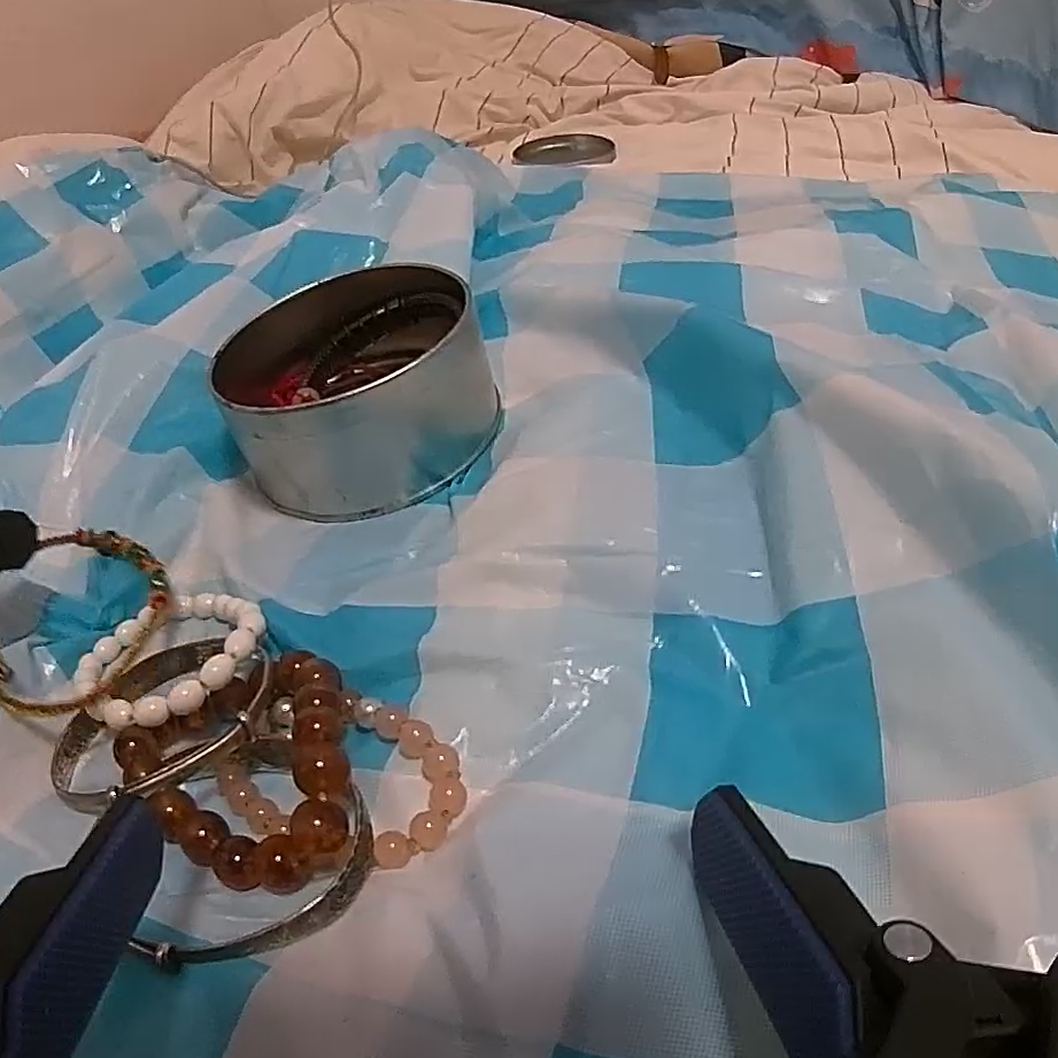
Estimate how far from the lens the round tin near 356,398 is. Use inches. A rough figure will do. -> Estimated at 8 in.
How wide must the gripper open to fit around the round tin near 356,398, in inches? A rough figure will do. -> 3 in wide.
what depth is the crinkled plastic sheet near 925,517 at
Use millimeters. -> The depth is 132 mm.
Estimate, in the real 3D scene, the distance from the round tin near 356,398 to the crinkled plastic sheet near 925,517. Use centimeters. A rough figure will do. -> It comes to 16 cm.
